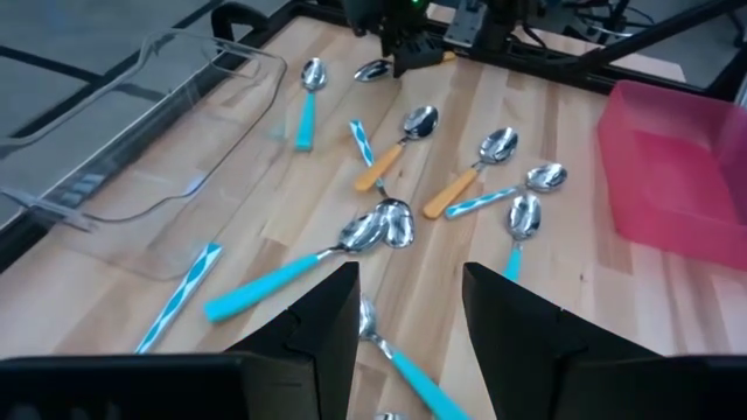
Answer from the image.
- Would a block dropped immediately to the image-right of the teal handle at (237, 301) crowd the space between the teal handle at (237, 301) and the orange handle at (447, 196)?
- Yes
- For someone standing across from the camera and looking straight back at it, is the teal handle at (237, 301) to the right or left of the orange handle at (447, 196)?
- Right
- Were the photo printed and hung upside down on a wall, which of the teal handle at (237, 301) or the orange handle at (447, 196) would be seen nearer the ceiling?
- The teal handle
